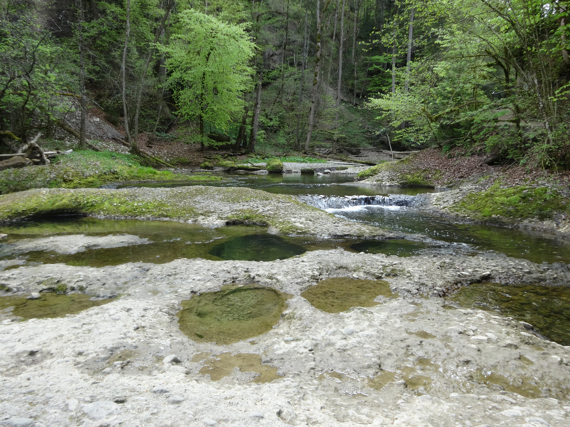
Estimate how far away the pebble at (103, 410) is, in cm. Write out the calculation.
Endpoints: (86, 414), (118, 404)
Physical size ≈ 22.2 cm
Size in pixels = √((118 − 86)² + (414 − 404)²) = 34 px
Focal length ≈ 300 px
Depth = focal length × physical size / size in pixels = 300 × 22.2 / 34 = 195.9 cm
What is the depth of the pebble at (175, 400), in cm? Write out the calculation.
Endpoints: (167, 400), (184, 399)
Physical size ≈ 12.9 cm
Size in pixels = √((184 − 167)² + (400 − 399)²) = 17 px
Depth = focal length × physical size / size in pixels = 300 × 12.9 / 17 = 227.6 cm
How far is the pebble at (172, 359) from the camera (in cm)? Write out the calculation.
Endpoints: (162, 362), (180, 359)
Physical size ≈ 16.6 cm
Size in pixels = √((180 − 162)² + (362 − 359)²) = 18 px
Depth = focal length × physical size / size in pixels = 300 × 16.6 / 18 = 276.7 cm
